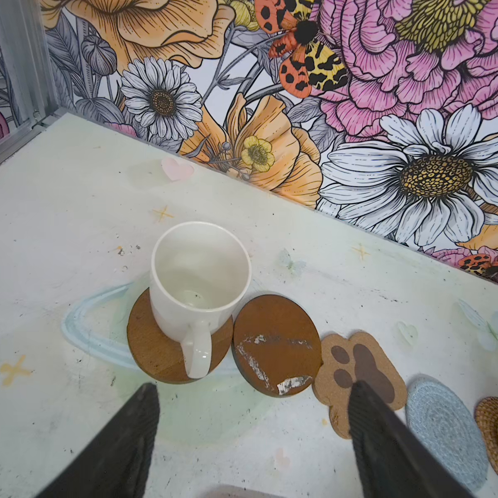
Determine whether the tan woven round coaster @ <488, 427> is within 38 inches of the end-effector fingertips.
Yep

